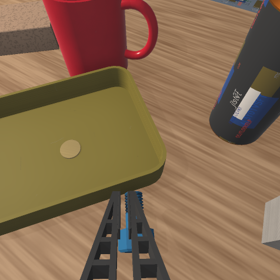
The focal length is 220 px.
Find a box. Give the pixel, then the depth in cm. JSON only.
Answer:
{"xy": [8, 30], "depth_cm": 27.3}

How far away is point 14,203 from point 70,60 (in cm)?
15.8

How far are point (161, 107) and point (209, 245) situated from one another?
0.474 ft

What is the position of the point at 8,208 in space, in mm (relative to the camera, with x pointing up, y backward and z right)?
(-62, -195, -120)

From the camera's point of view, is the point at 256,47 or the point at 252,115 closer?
the point at 256,47

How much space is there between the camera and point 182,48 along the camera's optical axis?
30.5cm

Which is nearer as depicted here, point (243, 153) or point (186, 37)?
point (243, 153)

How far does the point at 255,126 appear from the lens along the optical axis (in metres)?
0.198

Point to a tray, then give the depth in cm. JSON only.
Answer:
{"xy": [30, 161], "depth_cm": 21.8}

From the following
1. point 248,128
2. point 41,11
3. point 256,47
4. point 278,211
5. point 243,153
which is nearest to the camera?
point 256,47

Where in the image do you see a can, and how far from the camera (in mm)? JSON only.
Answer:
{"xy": [267, 70], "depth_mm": 150}

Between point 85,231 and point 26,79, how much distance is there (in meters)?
0.207

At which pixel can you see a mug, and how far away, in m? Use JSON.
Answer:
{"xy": [97, 31], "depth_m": 0.209}

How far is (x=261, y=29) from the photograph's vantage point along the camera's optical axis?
0.462 feet

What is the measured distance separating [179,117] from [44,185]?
15.6cm

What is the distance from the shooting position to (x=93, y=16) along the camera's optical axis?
0.196m

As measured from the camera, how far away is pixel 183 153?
8.91 inches

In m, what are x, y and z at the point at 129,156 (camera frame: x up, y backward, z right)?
(-0.017, -0.221, -0.010)

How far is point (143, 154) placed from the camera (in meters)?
0.222

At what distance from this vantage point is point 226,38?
314 mm

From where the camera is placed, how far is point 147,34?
32.1cm

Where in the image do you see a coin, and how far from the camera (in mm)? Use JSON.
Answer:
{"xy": [70, 149], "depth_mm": 223}
